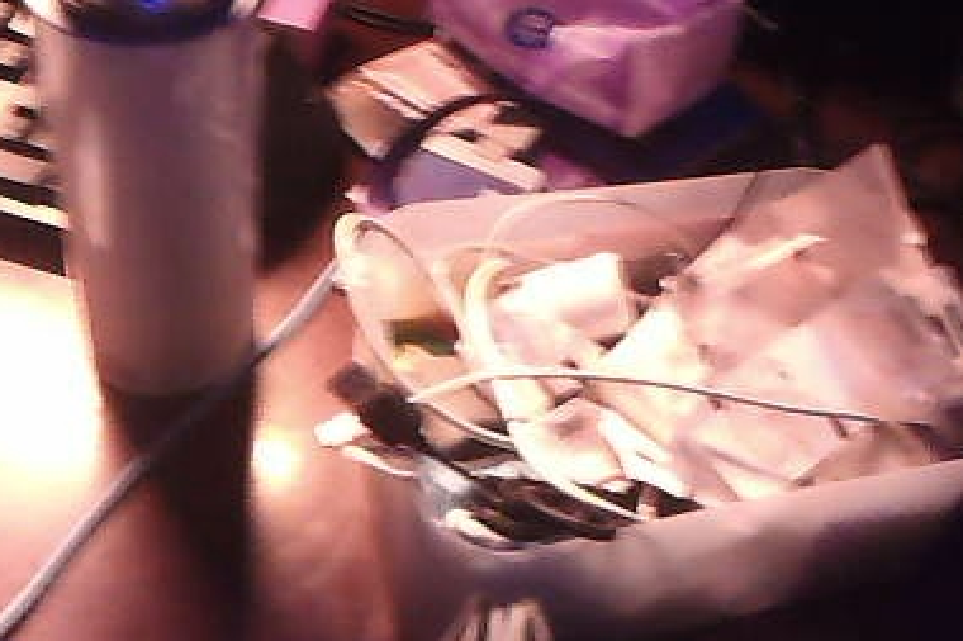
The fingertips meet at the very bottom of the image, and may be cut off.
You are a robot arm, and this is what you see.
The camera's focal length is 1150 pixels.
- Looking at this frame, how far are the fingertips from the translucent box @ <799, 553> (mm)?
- 339mm
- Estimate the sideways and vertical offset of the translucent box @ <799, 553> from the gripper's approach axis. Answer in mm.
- 72mm to the right, then 242mm down
